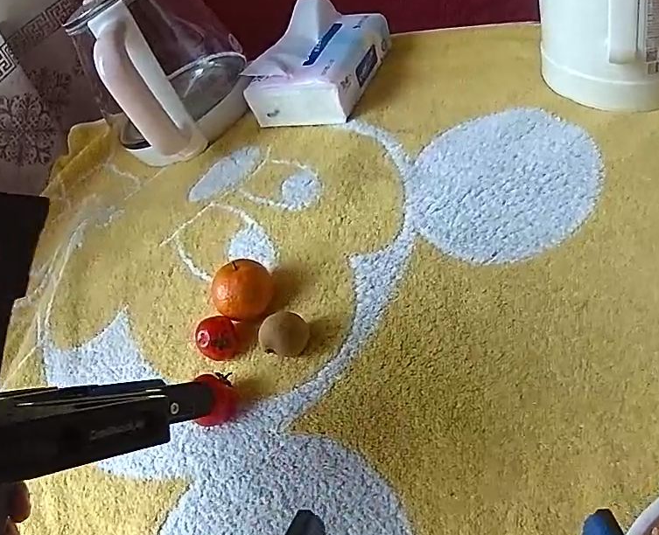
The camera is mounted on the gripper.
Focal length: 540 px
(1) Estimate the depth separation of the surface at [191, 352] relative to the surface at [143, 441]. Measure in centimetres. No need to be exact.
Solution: 16 centimetres
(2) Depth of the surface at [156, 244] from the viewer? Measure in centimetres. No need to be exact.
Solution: 44 centimetres
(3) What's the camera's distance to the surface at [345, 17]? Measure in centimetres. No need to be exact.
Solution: 49 centimetres
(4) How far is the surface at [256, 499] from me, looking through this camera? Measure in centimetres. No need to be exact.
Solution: 27 centimetres
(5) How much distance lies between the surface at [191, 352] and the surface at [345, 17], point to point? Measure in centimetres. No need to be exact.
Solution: 35 centimetres
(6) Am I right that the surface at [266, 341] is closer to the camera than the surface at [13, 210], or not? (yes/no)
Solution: no
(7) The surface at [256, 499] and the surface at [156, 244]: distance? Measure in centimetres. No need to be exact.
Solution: 24 centimetres
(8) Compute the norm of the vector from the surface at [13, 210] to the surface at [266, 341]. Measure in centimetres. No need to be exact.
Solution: 17 centimetres
